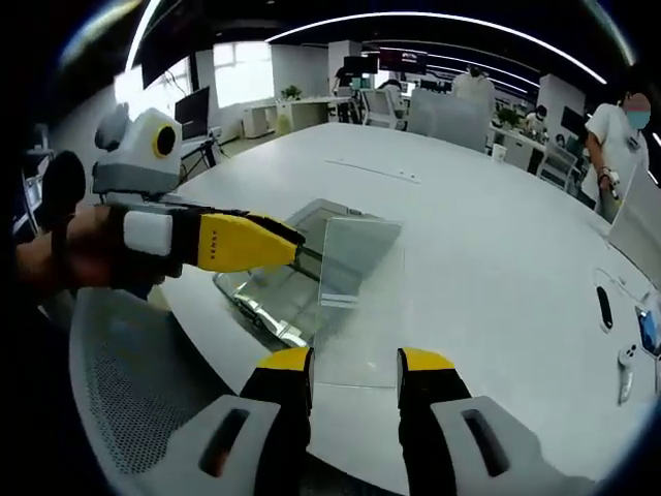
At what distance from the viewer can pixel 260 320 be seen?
0.710 feet

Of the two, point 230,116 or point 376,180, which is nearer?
point 376,180

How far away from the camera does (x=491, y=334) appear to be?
0.228 m

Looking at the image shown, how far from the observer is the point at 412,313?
26.2 cm

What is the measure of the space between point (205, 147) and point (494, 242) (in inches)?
40.60

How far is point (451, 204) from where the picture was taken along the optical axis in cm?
46.1

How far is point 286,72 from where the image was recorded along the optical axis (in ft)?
12.568

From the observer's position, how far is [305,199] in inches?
18.44

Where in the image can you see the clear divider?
[356,279]

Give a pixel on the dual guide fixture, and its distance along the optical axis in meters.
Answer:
(263, 300), 0.278 meters

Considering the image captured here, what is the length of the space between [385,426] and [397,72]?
327.7 centimetres

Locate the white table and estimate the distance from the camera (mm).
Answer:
[496, 269], 311 mm

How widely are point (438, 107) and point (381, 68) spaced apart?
2.063m

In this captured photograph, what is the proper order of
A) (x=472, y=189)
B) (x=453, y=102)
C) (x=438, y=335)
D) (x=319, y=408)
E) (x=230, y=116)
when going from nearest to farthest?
(x=319, y=408) → (x=438, y=335) → (x=472, y=189) → (x=453, y=102) → (x=230, y=116)

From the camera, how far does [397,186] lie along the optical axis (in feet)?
1.681

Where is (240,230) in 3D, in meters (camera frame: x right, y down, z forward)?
(-0.057, -0.011, 0.104)

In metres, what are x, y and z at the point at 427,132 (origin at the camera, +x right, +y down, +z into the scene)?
(0.435, -0.664, 1.020)

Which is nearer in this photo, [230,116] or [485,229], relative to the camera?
[485,229]

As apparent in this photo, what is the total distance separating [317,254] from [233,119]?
500.0 centimetres

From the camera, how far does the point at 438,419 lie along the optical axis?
0.047 meters
